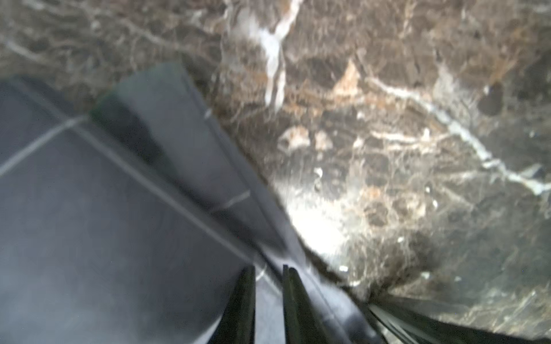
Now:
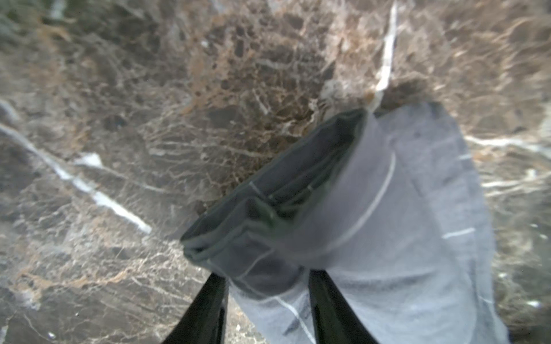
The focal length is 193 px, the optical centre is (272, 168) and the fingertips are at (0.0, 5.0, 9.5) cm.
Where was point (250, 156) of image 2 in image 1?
[152, 41]
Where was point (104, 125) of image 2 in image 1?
out of view
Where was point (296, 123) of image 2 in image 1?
[207, 16]
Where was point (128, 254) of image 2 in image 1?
out of view
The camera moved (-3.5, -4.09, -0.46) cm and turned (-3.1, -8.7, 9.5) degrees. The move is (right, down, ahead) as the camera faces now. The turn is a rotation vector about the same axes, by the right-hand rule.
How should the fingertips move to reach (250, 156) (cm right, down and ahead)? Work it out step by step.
Match in image 1: (152, 41)
Lens distortion: small
Corrected for the turn = (152, 41) rotated by (3.1, 8.7, -9.5) degrees = (168, 56)
Parallax in y = 56 − 156 = -100 px
Pixels from centre = 56 − 168 = -112 px
Depth = (focal length × move down − pixels from centre × move ahead) ÷ parallax = (193 × (-4.09) − (-112) × (-0.46)) ÷ (-100) = (-789.37 − 51.52) ÷ (-100) = -840.89 ÷ (-100) = 8.4 cm
Right of the camera = (x − centre x) × depth ÷ focal length = (250 − 272) × 8.4 ÷ 193 = -1.0 cm
Down from the camera = (y − centre y) × depth ÷ focal length = (156 − 168) × 8.4 ÷ 193 = -0.5 cm
From the fingertips = (right, down, depth) − fingertips = (-1.0, -0.5, 8.4) − (0.0, 5.0, 9.5) = (-1.0, -5.5, -1.1) cm
Would the fingertips close on that exact spot? no
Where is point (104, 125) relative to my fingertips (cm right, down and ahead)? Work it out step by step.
Match in image 1: out of view, so can't triangulate
Depth ≈ 8.3 cm
Right of the camera ≈ -7.3 cm
Down from the camera ≈ -1.7 cm
From the fingertips = (right, down, depth) − fingertips = (-7.3, -1.7, 8.3) − (0.0, 5.0, 9.5) = (-7.3, -6.7, -1.2) cm
Would the fingertips close on that exact spot? no
